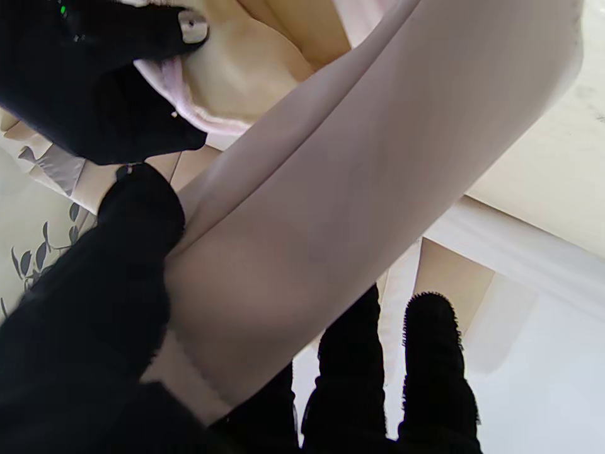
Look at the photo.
Q1. What is the depth value of the pouch at (319, 201)? Round it.
A1. 11 centimeters

Q2. How far is the spot at pixel (466, 258) from where the picture was taken? Round it.
A2. 48 centimeters

Q3. What distance is the spot at pixel (358, 238) from the camera at? Round it.
A3. 11 centimeters

Q4. closest to cam between the spot at pixel (282, 319) and the spot at pixel (109, 35)?
A4. The spot at pixel (282, 319)

